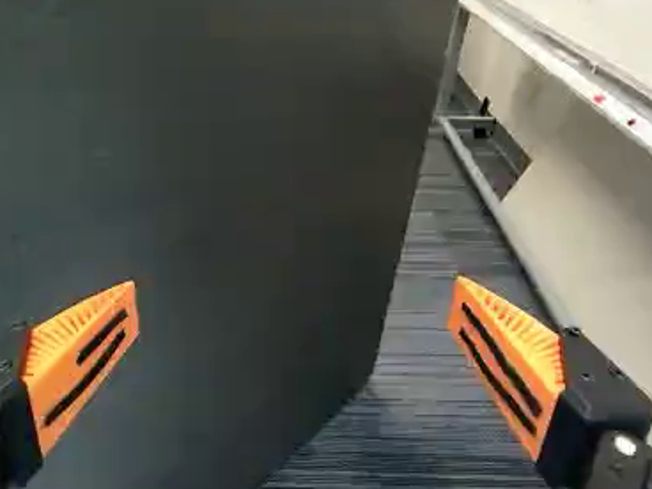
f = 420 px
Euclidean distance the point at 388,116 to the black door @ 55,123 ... 394 millimeters
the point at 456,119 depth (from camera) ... 2070 millimeters
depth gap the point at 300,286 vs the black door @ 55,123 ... 354 millimeters
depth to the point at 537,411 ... 129 millimeters
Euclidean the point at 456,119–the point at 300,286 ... 1740 millimeters
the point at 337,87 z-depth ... 435 millimeters
